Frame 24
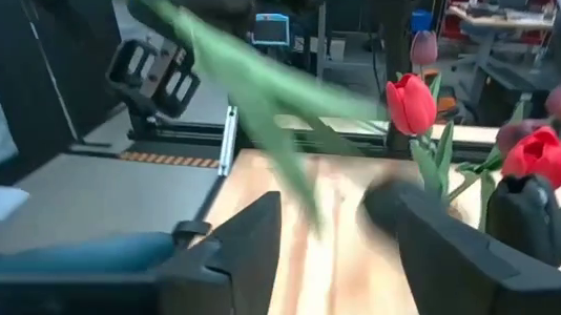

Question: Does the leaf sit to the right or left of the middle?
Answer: right

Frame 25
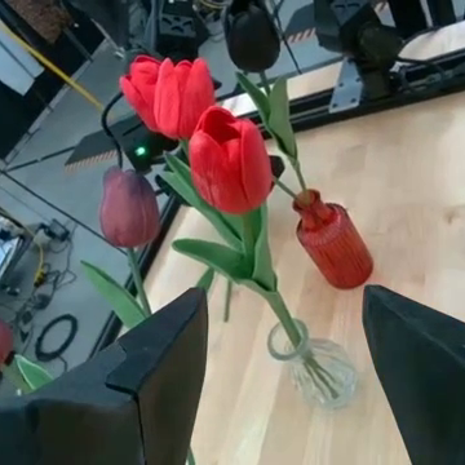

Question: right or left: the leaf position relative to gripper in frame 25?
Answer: left

